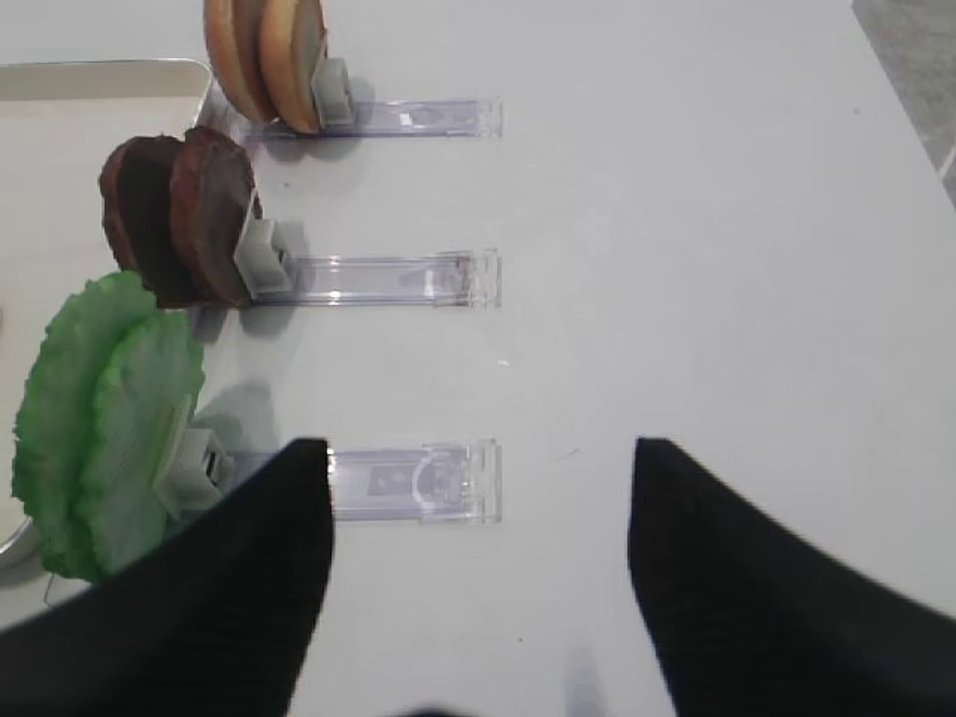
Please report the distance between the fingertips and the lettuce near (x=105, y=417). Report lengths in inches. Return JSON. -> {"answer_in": 6}
